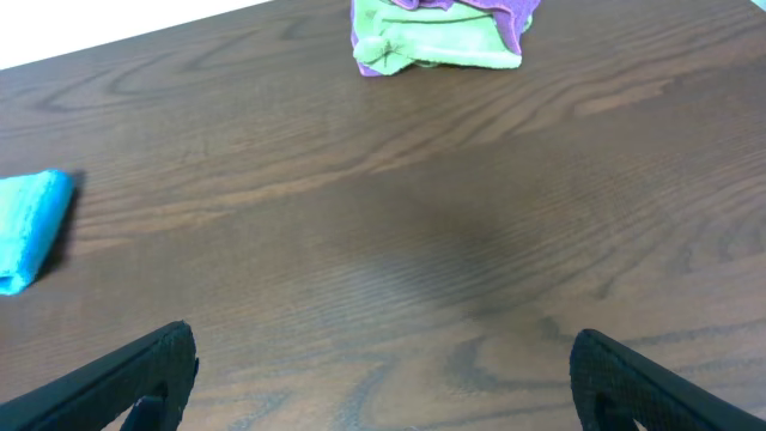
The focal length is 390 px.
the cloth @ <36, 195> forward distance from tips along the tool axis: 0.273 m.
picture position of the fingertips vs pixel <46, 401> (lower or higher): Higher.
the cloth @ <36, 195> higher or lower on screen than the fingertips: Higher.
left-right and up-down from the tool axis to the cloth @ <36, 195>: Left: 0.336 m, down: 0.068 m.
